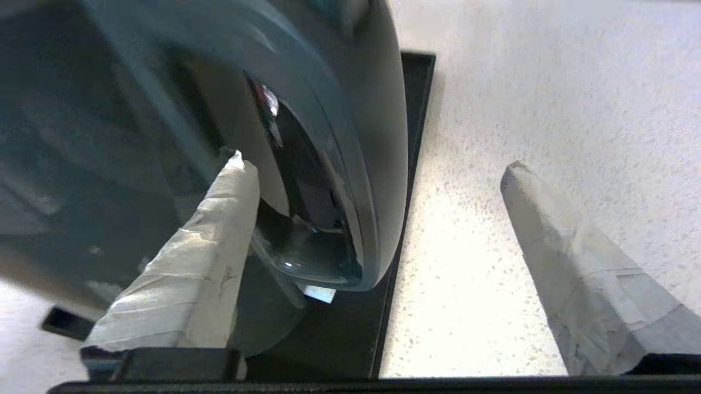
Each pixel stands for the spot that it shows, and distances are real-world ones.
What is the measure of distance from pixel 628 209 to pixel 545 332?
13.6 centimetres

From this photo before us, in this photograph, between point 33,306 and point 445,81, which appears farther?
point 445,81

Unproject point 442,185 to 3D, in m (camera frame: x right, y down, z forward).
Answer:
(0.079, -0.012, 0.311)

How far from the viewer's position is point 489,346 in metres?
0.236

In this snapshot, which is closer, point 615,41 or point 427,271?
point 427,271

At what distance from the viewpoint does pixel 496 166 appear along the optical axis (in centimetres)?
31.9

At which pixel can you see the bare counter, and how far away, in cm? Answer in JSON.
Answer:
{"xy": [520, 110], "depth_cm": 35.4}

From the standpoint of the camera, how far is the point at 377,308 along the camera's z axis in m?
0.250

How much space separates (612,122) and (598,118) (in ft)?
0.039

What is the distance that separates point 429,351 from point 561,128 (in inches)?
9.82

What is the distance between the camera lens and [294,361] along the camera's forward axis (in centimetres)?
23.2

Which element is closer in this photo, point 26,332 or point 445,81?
point 26,332

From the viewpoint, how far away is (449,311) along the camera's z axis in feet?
0.823

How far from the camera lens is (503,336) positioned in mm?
239

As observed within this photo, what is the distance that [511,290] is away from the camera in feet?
0.840

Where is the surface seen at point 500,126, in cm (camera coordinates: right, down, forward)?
(14.6, -7.1, 34.5)

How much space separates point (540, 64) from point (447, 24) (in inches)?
4.87

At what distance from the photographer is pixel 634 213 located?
0.931 feet
